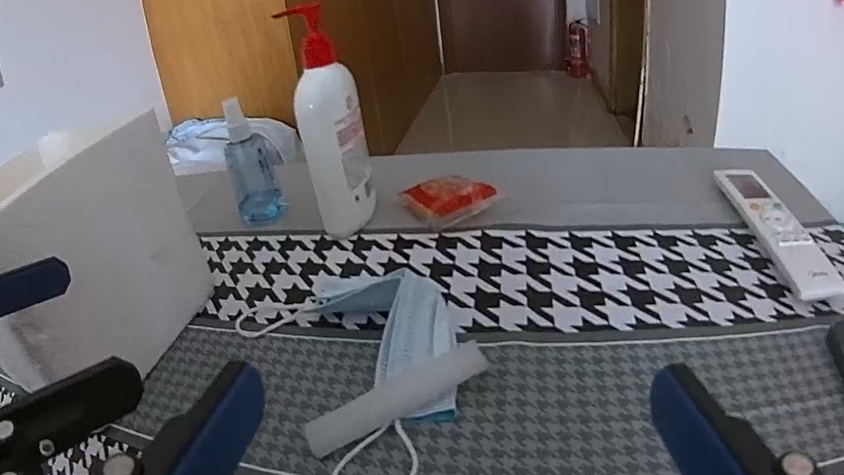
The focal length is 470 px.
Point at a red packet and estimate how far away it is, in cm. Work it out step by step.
Pixel: (448, 197)
Endpoints: (407, 209), (494, 187)
Size in pixels = sqrt((494 - 407)^2 + (209 - 187)^2) = 90 px
Real size ≈ 8.0 cm
Distance = focal length * real size / size in pixels = 470 * 8.0 / 90 = 41.8 cm
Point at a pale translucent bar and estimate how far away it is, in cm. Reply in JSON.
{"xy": [391, 408], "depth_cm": 23.7}
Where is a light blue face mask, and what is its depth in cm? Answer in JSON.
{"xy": [414, 323], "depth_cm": 27.7}
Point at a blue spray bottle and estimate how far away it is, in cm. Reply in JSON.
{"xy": [253, 170], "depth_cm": 42.2}
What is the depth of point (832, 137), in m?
1.12
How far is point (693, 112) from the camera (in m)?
1.38
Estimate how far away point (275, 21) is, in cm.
129.3
